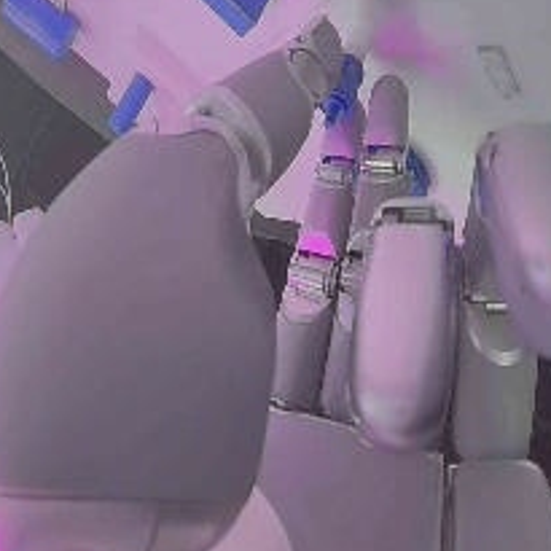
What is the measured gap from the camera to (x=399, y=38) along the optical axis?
0.110m

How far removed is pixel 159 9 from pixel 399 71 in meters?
0.130

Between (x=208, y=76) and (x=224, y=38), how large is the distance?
0.047 metres

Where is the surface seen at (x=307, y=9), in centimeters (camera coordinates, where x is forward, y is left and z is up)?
(11.2, -1.2, 7.3)

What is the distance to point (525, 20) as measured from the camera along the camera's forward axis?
0.078 m

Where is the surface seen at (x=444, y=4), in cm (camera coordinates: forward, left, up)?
(9.0, -5.2, 6.2)

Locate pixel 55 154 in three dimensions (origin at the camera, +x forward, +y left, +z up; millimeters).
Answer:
(1178, 824, 340)

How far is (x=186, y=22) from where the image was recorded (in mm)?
166

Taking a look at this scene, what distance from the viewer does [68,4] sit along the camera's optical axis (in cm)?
18.3

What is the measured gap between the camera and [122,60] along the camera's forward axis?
0.255 meters

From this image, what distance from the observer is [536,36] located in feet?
0.261

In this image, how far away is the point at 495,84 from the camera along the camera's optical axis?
102 mm

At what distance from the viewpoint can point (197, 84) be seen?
217 millimetres

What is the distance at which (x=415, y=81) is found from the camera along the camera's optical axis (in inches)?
4.83
